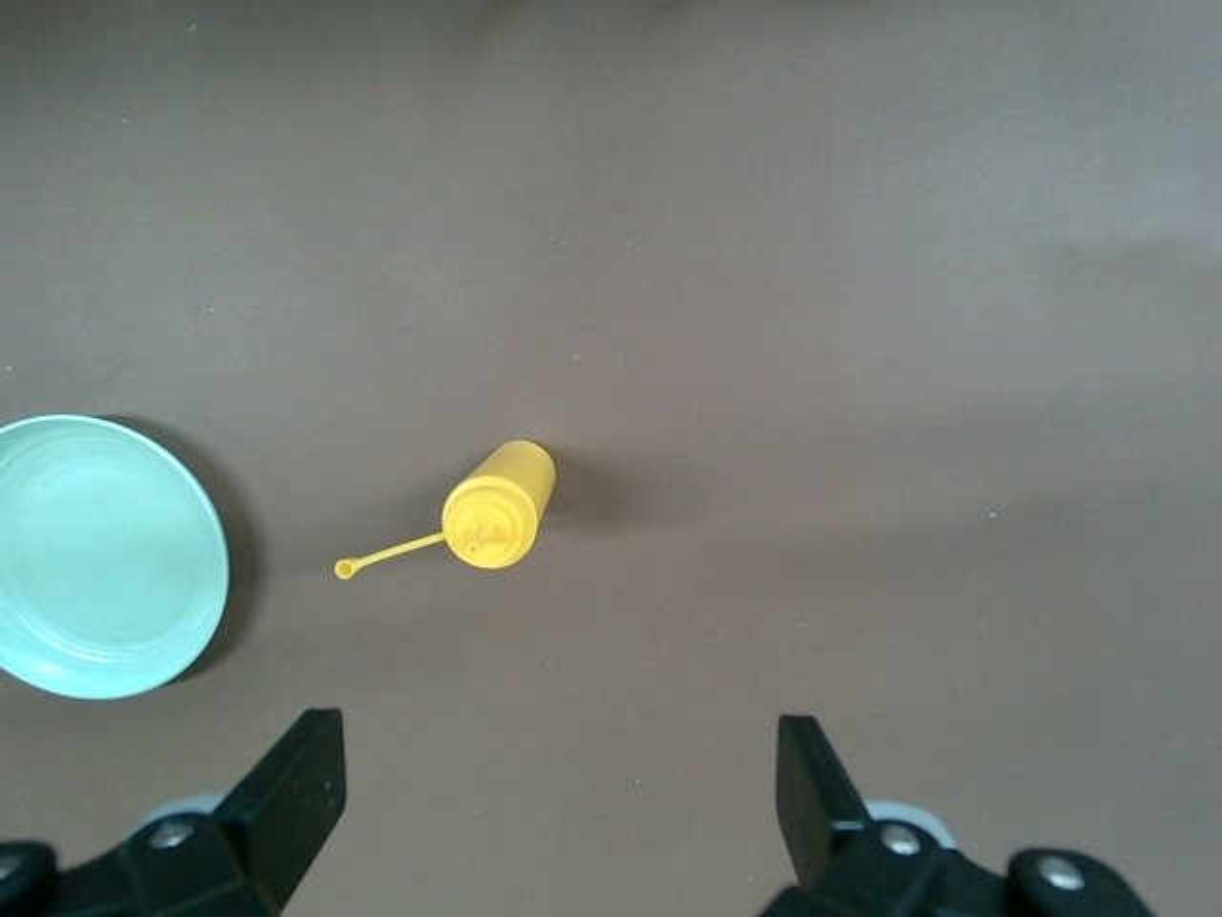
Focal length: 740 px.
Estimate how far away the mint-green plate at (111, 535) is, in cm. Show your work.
Real size ≈ 19.2 cm
Edges: (114, 425), (114, 696)
Size in pixels = 696 - 425 = 271 px
Depth = focal length · real size / size in pixels = 740 · 19.2 / 271 = 52.4 cm
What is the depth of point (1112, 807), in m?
0.542
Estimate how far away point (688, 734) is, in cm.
53.5
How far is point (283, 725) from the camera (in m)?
0.539
